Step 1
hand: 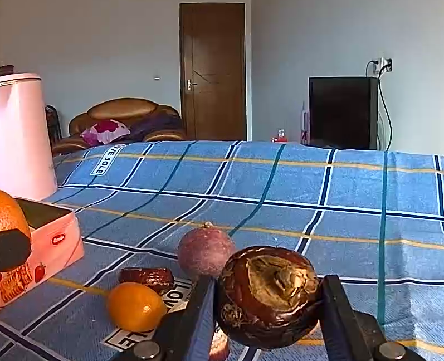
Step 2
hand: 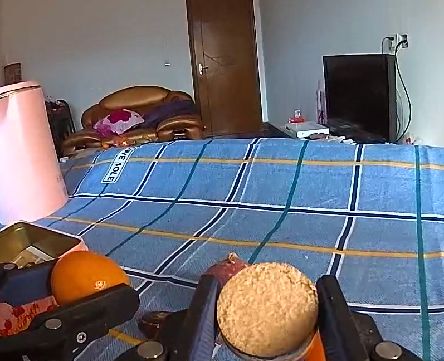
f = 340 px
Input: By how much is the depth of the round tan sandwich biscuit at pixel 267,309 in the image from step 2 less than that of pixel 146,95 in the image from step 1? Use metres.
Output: 4.20
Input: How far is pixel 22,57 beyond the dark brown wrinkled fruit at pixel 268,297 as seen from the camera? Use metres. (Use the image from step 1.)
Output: 3.73
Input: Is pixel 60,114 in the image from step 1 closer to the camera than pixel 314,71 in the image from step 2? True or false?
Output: false
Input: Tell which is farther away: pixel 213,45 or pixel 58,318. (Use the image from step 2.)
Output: pixel 213,45
